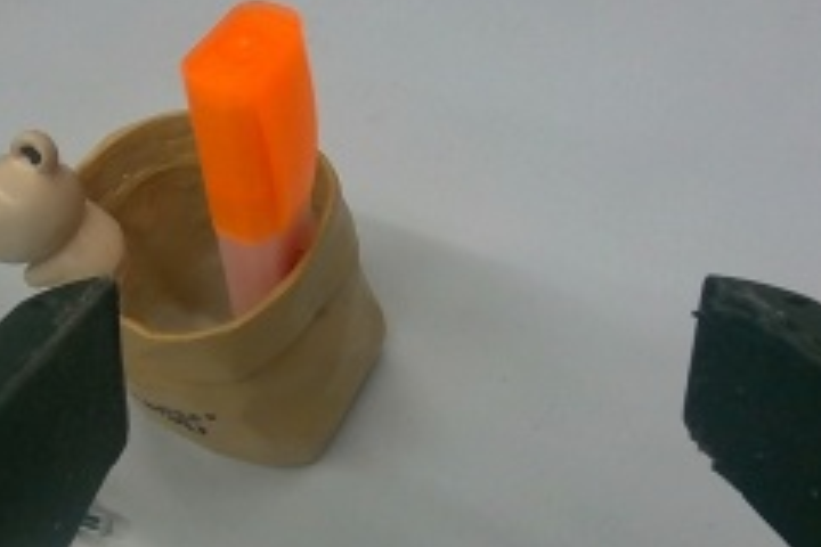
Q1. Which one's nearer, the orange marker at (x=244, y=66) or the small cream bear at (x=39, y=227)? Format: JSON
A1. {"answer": "orange marker"}

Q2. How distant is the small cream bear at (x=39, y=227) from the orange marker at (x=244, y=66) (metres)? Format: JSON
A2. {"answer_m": 0.067}

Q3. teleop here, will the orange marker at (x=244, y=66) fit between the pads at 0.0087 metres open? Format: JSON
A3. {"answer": false}

